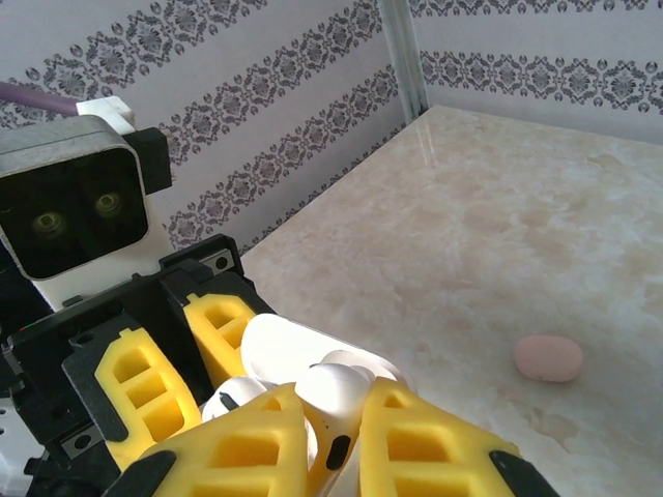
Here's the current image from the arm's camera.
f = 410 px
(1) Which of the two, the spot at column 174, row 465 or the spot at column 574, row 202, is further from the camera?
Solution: the spot at column 574, row 202
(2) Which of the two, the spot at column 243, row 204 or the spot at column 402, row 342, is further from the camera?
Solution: the spot at column 243, row 204
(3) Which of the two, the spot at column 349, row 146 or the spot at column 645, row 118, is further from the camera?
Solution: the spot at column 349, row 146
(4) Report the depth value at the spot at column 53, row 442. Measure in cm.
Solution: around 15.8 cm
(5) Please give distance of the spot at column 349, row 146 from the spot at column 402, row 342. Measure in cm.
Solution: around 49.0 cm
